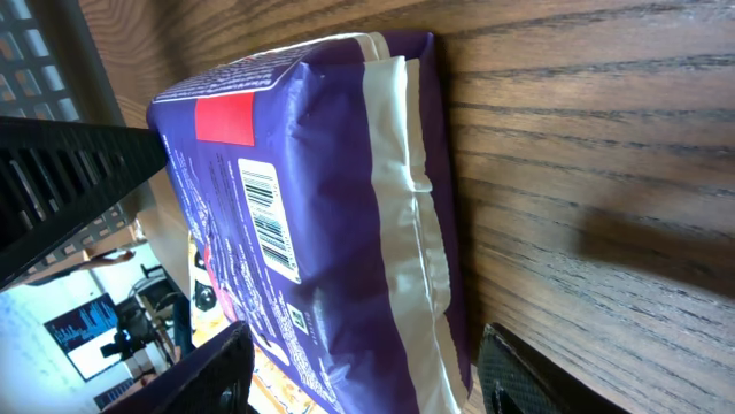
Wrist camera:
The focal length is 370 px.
Prompt: How far ahead, along the approach direction, is the package seen at <322, 240> from the gripper fingers (cm)? Number only.
Response: 0.7

Prompt: the barcode seen at <264, 215> less than 3 cm from the end effector fingertips
(Y/N)
Response: N

Prompt: sideways move needed to align with the package seen at <322, 240> (cm)? Number only. Positive means right.
Response: -1.0

